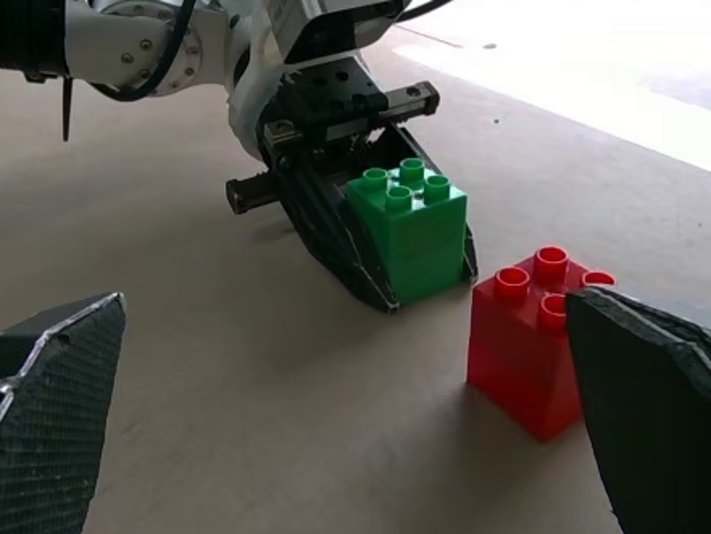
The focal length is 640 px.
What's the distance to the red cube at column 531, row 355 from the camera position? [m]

0.175 m

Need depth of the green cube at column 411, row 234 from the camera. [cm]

21.8 cm

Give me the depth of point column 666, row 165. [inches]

11.6 in

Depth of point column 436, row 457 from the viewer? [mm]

180 mm

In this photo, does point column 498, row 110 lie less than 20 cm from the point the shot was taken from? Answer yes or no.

no

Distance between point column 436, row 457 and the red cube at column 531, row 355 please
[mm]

38 mm

